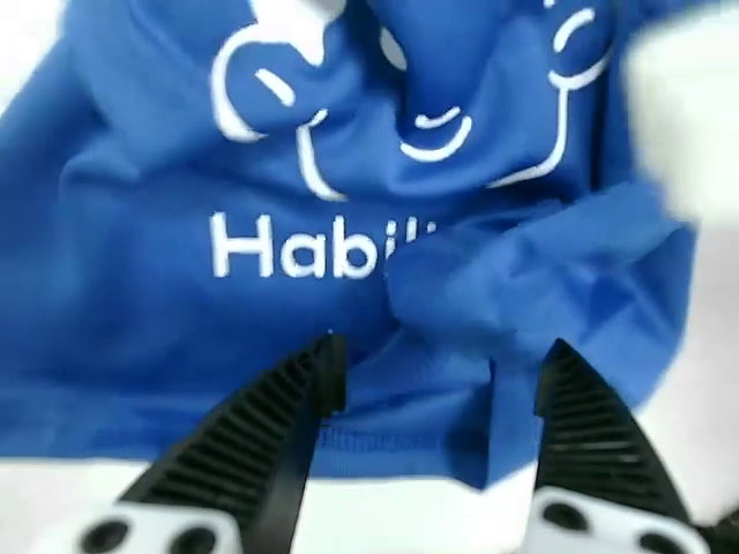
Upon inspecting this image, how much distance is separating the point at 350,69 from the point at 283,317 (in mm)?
72

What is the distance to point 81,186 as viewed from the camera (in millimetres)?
130

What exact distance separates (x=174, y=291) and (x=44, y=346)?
0.142ft

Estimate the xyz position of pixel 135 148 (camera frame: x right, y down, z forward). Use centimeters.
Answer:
(-4.8, -2.6, 11.3)

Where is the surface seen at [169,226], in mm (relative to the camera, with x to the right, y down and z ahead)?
(-49, -11, 138)

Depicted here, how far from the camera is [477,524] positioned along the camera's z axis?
208mm

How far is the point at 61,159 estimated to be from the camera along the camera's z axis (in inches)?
5.01

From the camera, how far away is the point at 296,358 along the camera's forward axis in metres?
0.121

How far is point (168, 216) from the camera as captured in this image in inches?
5.37

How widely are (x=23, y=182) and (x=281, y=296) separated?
0.070 m

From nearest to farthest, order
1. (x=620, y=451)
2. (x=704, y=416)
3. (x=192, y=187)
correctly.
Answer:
(x=620, y=451) → (x=192, y=187) → (x=704, y=416)

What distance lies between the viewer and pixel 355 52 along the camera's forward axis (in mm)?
108

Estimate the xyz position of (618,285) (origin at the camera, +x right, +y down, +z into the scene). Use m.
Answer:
(0.073, 0.004, 0.148)

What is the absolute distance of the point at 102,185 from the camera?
13.0 centimetres

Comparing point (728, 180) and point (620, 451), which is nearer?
point (620, 451)

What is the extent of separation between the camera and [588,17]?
12.1cm

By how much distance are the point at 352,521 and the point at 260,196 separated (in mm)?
140

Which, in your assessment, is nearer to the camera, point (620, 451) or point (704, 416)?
point (620, 451)

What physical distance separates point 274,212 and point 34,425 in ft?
0.328

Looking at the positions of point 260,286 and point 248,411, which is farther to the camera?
point 260,286

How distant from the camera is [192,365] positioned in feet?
0.522

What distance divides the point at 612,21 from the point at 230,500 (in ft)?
0.427

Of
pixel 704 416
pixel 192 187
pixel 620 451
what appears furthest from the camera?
pixel 704 416
